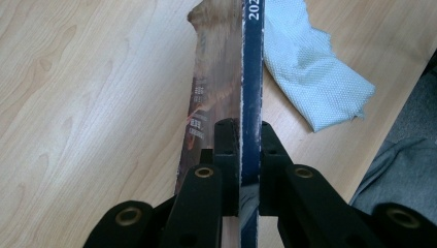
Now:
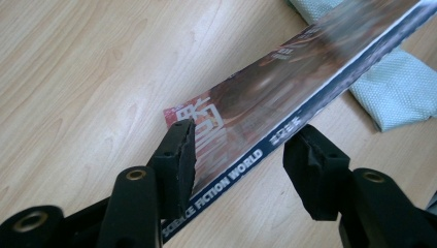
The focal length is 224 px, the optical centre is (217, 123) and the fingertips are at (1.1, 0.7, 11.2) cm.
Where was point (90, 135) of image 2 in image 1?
[21, 153]
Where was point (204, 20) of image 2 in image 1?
[139, 26]
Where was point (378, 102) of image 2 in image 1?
[310, 105]
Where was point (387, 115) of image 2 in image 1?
[317, 117]
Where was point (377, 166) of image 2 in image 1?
[312, 163]
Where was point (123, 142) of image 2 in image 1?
[59, 157]
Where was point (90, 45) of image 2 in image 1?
[12, 56]
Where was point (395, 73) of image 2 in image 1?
[324, 77]
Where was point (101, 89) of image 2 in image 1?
[30, 103]
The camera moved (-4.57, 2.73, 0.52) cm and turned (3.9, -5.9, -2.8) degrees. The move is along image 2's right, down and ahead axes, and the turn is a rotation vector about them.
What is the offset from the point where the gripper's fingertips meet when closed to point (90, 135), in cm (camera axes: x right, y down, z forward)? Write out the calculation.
Same point in image 1: (21, 153)
Lens distortion: small
Corrected for the turn = (21, 153) rotated by (-3.9, 5.9, 2.8) degrees = (55, 157)
Disparity in x = 55 - 90 = -35 px
Pixels from centre = 55 - 217 = -162 px
Depth = (focal length × move right - pixels from centre × move ahead) / disparity = (224 × (-4.57) - (-162) × 0.52) / (-35) = (-1023.68 - (-84.24)) / (-35) = -939.44 / (-35) = 26.8 cm
Right of the camera ≈ -15.4 cm
Down from the camera ≈ 1.4 cm
From the fingertips = (right, down, depth) - fingertips = (-15.4, 1.4, 26.8) - (1.1, 0.7, 11.2) = (-16.5, 0.7, 15.6) cm
Between the fingers? no
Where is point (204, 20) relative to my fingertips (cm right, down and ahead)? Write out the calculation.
Same point in image 1: (139, 26)
Lens distortion: small
Corrected for the turn = (139, 26) rotated by (-3.9, 5.9, 2.8) degrees = (170, 43)
Disparity in x = 170 - 204 = -34 px
Pixels from centre = 170 - 217 = -47 px
Depth = (focal length × move right - pixels from centre × move ahead) / disparity = (224 × (-4.57) - (-47) × 0.52) / (-34) = (-1023.68 - (-24.44)) / (-34) = -999.24 / (-34) = 29.4 cm
Right of the camera = (x - centre x) × depth / focal length = (204 - 217) × 29.4 / 224 = -1.7 cm
Down from the camera = (y - centre y) × depth / focal length = (20 - 123) × 29.4 / 224 = -13.5 cm
From the fingertips = (right, down, depth) - fingertips = (-1.7, -13.5, 29.4) - (1.1, 0.7, 11.2) = (-2.8, -14.2, 18.2) cm
Between the fingers? no
